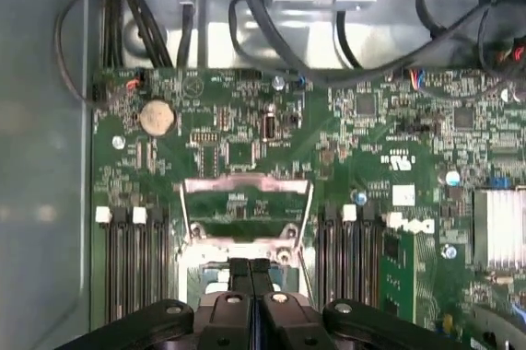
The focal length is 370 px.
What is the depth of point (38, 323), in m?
0.16
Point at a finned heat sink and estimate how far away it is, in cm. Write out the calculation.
Position in the image: (498, 226)
Opposite edges: (498, 190), (498, 269)
Size in pixels = 269 − 190 = 79 px
Physical size ≈ 4.6 cm
Depth = focal length × physical size ÷ size in pixels = 370 × 4.6 ÷ 79 = 21.5 cm
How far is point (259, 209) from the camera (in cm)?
21.4
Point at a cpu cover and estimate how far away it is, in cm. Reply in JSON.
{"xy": [246, 183], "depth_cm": 21.5}
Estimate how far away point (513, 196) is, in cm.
20.4
